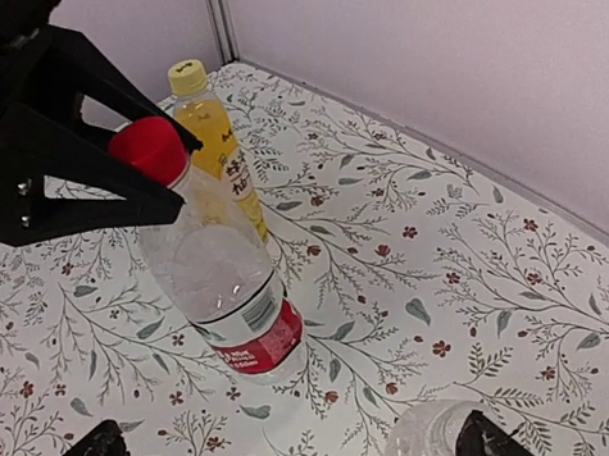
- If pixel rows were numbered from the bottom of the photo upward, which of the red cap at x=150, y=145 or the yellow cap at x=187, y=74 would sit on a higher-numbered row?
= the yellow cap
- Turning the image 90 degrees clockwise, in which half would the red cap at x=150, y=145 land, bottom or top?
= top
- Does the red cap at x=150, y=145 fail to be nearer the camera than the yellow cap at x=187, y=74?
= no
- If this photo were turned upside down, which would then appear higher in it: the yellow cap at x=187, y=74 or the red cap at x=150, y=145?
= the red cap
